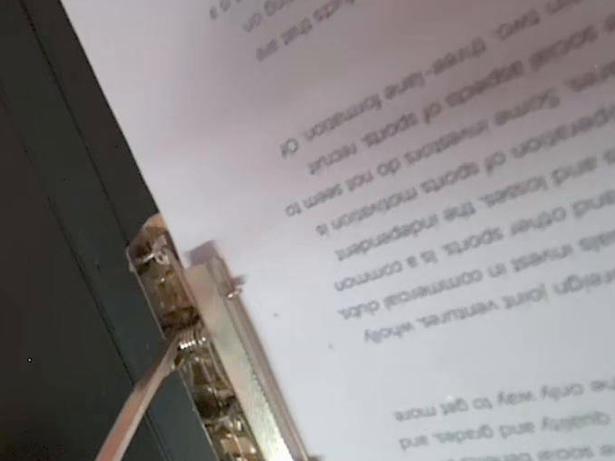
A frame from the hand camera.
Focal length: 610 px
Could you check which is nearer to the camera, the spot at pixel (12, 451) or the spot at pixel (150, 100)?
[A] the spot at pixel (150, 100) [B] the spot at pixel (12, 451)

[A]

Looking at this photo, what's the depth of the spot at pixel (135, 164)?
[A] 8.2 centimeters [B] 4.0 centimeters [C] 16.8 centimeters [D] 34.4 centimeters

[C]

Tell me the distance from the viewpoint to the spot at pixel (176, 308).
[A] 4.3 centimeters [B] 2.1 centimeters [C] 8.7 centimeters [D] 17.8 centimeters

[D]

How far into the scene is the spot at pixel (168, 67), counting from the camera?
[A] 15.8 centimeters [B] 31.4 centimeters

[A]

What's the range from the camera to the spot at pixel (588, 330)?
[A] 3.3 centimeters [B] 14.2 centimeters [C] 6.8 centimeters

[B]

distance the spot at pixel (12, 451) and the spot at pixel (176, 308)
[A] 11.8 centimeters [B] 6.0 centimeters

[A]

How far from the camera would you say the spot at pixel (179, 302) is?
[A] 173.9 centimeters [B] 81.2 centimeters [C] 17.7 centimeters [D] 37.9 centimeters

[C]

